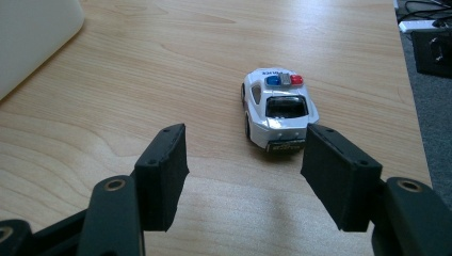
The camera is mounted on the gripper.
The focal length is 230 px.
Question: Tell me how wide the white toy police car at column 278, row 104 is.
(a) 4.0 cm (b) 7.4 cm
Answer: (a) 4.0 cm

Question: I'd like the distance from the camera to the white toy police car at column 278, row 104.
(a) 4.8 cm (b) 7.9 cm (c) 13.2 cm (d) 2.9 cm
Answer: (c) 13.2 cm

